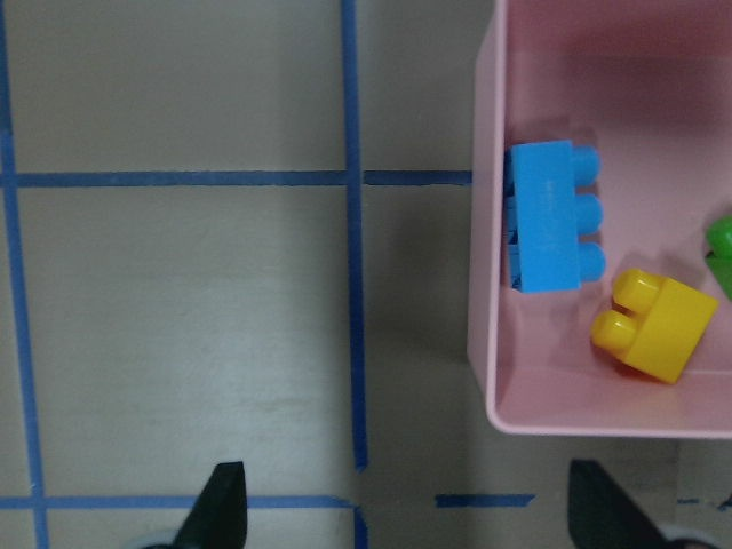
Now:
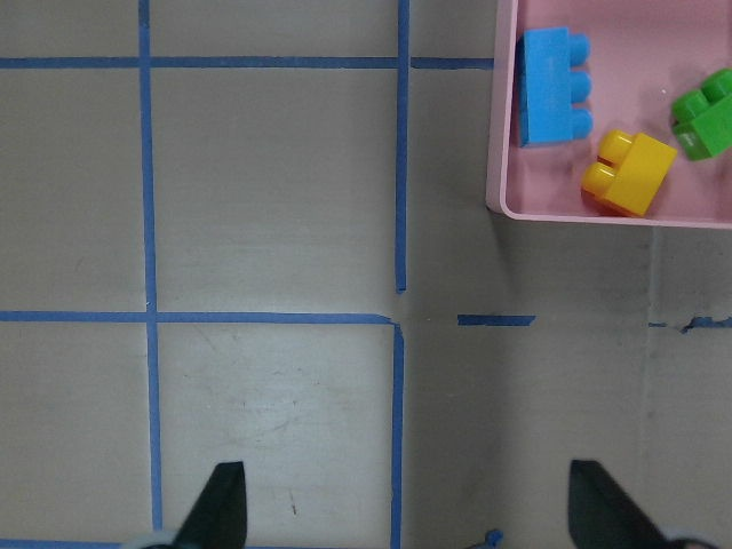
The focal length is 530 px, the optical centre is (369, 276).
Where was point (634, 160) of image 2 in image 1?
[662, 314]
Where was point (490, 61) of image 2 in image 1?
[467, 174]
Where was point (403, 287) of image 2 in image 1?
[363, 462]
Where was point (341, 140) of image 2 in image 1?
[275, 278]
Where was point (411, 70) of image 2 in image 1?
[364, 187]
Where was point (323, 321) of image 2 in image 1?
[259, 507]
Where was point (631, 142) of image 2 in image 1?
[658, 289]
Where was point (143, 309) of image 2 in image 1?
[27, 493]
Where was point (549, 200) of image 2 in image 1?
[550, 353]
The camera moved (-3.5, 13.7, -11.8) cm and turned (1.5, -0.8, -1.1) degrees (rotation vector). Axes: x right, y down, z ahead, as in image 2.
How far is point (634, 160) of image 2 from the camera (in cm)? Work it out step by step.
Same point in image 1: (662, 314)
Lens distortion: small
Without the rotation = (662, 314) rotated by (-1.5, 0.8, 1.1) degrees = (672, 334)
Disparity in y = 334 - 160 = 174 px
Pixels from centre = 334 - 276 = 58 px
Depth = (focal length * move down - pixels from centre * move ahead) / disparity = (530 * 13.7 - 58 * (-11.8)) / 174 = (7261 - (-684.4)) / 174 = 7945.4 / 174 = 45.7 cm
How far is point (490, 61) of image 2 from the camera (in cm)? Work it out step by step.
Same point in image 1: (467, 174)
Lens distortion: small
Without the rotation = (467, 174) rotated by (-1.5, 0.8, 1.1) degrees = (476, 190)
Disparity in y = 190 - 61 = 129 px
Pixels from centre = 190 - 276 = -86 px
Depth = (focal length * move down - pixels from centre * move ahead) / disparity = (530 * 13.7 - (-86) * (-11.8)) / 129 = (7261 - 1014.8) / 129 = 6246.2 / 129 = 48.4 cm
